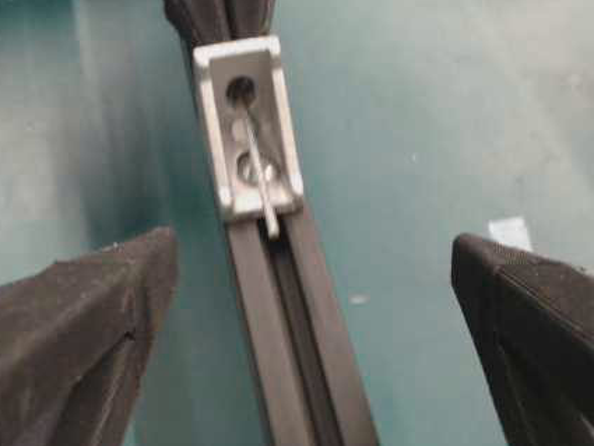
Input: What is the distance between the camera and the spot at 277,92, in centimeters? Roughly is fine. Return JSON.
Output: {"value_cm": 19}
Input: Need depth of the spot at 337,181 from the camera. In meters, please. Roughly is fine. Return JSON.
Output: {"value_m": 0.25}
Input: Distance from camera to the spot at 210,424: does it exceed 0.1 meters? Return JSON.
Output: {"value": true}
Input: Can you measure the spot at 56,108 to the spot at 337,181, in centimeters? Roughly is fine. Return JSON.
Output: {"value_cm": 9}
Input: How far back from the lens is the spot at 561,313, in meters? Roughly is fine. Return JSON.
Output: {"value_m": 0.11}
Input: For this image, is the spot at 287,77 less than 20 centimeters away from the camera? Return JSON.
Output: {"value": false}
